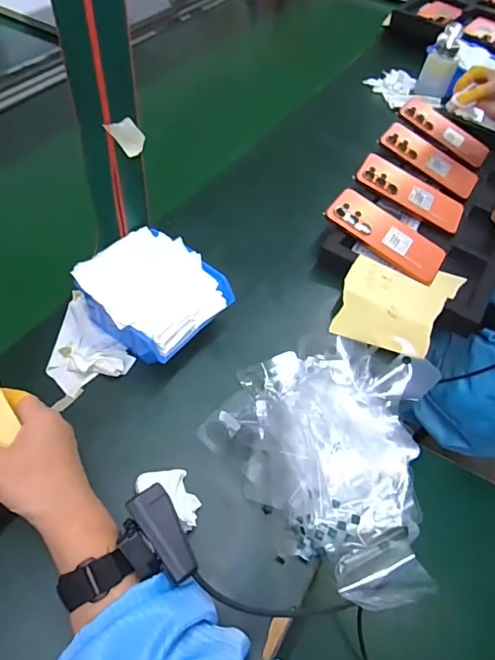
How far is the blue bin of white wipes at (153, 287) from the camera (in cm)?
53.3
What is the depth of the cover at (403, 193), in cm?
72.5
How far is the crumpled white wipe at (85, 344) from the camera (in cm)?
52.2
